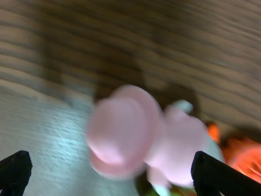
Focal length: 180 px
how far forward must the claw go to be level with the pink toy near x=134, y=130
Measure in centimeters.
1.8 centimeters.
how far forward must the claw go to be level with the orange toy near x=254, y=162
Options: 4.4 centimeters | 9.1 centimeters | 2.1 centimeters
4.4 centimeters
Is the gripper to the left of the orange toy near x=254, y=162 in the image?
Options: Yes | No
Yes
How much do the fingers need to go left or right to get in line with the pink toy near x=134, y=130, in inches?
Right by 0.7 inches.
